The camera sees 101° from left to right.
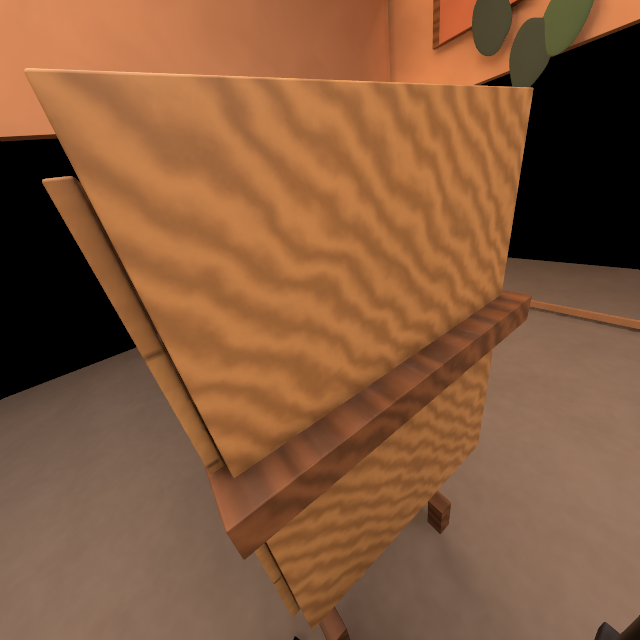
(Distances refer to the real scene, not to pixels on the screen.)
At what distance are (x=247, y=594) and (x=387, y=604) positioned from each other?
1.491ft

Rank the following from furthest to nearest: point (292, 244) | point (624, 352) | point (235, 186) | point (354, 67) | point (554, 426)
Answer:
point (354, 67)
point (624, 352)
point (554, 426)
point (292, 244)
point (235, 186)

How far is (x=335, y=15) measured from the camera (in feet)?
6.252

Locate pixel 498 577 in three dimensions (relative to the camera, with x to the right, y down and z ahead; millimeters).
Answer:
(550, 794, 809)

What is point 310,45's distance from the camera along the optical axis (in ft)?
6.129

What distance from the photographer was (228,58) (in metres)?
1.624

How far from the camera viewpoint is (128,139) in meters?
0.142

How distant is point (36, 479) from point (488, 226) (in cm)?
231.4

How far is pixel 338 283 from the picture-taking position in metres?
0.255

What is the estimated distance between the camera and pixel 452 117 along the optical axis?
0.279 metres

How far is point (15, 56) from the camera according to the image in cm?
118.6

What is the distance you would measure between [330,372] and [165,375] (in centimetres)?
15.5

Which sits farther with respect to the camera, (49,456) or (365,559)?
(49,456)

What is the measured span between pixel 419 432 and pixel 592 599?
0.888 m

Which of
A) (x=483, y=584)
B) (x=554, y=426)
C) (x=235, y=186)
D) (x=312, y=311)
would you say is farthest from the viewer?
(x=554, y=426)

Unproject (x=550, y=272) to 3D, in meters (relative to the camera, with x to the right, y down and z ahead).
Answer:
(2.322, -0.479, 2.646)

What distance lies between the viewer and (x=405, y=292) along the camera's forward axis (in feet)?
1.048

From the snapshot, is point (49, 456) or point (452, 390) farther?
point (49, 456)

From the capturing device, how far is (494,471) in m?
1.081

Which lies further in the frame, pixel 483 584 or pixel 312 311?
pixel 483 584

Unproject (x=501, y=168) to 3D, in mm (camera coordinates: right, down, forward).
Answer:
(250, -209, 362)

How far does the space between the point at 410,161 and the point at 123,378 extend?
2704 mm

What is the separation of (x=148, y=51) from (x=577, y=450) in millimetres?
2848
